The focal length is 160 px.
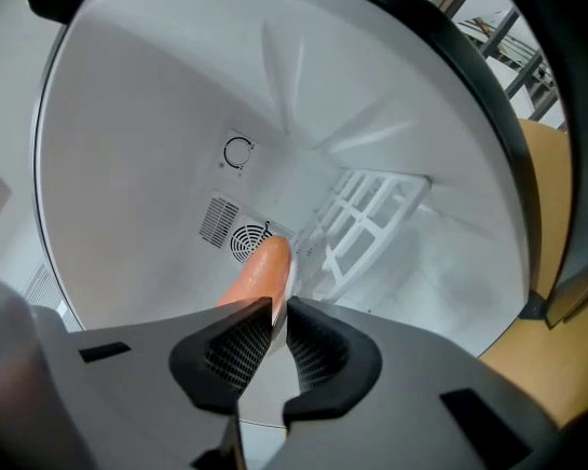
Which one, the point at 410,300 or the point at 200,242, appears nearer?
the point at 410,300

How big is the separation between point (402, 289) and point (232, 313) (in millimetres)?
276

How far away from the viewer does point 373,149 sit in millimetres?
77

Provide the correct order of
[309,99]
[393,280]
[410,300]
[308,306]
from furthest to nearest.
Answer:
[393,280] > [410,300] > [308,306] > [309,99]

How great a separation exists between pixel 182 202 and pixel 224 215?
73mm

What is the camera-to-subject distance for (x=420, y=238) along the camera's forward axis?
0.235 m

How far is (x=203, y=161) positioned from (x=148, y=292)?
0.248m

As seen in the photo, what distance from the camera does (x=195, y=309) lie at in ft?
0.912

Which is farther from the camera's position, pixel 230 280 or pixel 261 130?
pixel 230 280

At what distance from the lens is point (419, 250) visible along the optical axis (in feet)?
0.781

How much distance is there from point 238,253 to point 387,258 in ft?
0.855

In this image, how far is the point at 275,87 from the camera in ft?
0.205

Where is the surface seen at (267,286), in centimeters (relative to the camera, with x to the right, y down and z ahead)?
(-2.2, 4.4, 13.5)

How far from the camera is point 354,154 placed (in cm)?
10.9

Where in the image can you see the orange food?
[259,273]

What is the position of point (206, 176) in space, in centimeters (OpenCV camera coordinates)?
(-13.5, -9.0, 22.0)

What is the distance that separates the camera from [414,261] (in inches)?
9.53

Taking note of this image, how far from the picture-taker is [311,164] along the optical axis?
0.705 ft
